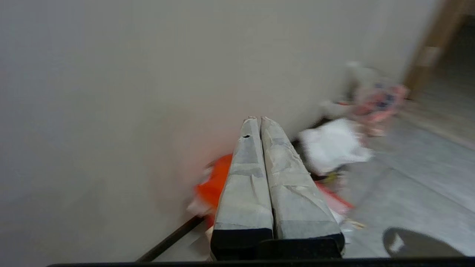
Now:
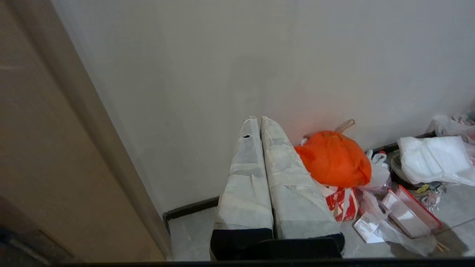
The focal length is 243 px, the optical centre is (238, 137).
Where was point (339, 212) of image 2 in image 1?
hidden
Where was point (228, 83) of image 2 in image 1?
[167, 103]
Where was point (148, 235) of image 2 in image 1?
out of view
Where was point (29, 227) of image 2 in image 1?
out of view
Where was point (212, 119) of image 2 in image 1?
[155, 143]
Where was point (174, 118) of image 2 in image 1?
[109, 148]
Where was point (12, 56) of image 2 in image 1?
out of view
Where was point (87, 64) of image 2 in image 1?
out of view
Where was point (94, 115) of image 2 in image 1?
out of view
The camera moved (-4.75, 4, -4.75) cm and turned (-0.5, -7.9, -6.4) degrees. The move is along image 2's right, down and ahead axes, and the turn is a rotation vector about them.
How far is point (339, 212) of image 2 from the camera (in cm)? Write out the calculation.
In image 1: hidden, so can't triangulate
Depth ~ 74.2 cm
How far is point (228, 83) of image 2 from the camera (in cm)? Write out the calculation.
In image 1: (167, 103)
Lens distortion: small
With the camera's turn undone = (167, 103) rotated by (0.5, 7.9, 6.4) degrees = (206, 96)
Disparity in x = 206 - 228 = -22 px
Pixels from centre = 206 - 238 = -32 px
Depth = (focal length * move right - pixels from centre * move ahead) / disparity = (243 * (-4.75) - (-32) * (-4.75)) / (-22) = (-1154.25 - 152) / (-22) = -1306.25 / (-22) = 59.4 cm
